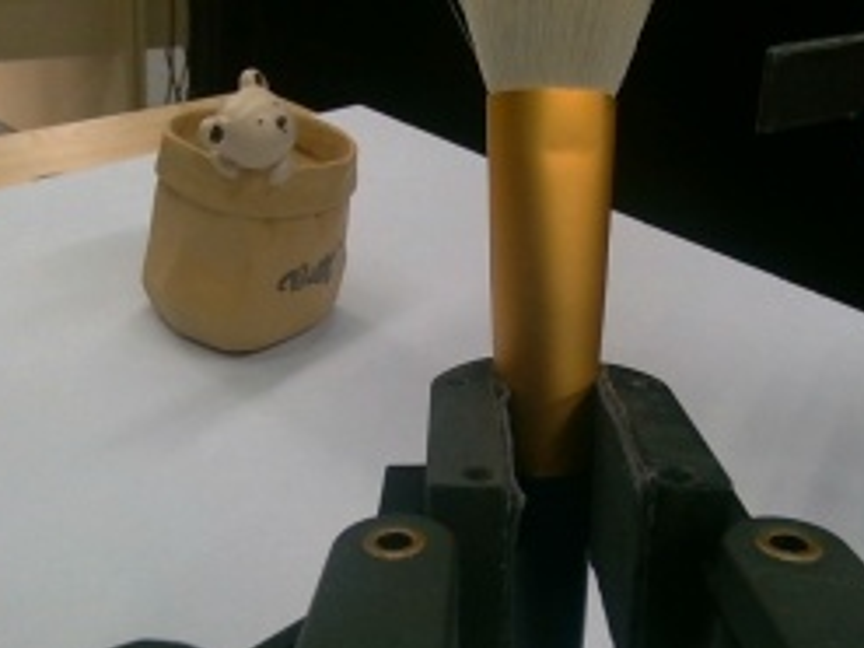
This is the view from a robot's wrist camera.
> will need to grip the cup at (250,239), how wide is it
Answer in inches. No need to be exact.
3 inches
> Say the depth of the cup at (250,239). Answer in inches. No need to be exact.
11 inches
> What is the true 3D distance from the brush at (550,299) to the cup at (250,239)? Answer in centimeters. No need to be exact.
23 centimeters
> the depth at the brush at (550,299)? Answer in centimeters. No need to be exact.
8 centimeters
